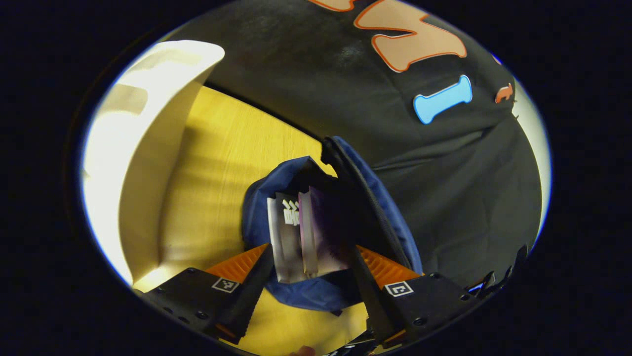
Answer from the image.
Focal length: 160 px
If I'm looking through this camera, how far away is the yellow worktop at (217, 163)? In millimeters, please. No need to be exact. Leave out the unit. 251
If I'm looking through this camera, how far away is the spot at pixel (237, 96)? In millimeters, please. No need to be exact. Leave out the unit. 309
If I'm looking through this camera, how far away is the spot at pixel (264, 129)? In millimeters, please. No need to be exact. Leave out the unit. 376
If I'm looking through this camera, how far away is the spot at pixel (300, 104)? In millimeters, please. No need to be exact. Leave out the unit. 364
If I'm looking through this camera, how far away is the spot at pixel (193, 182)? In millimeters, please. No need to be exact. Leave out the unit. 203
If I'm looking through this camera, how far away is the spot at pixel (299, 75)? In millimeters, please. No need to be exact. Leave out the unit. 271
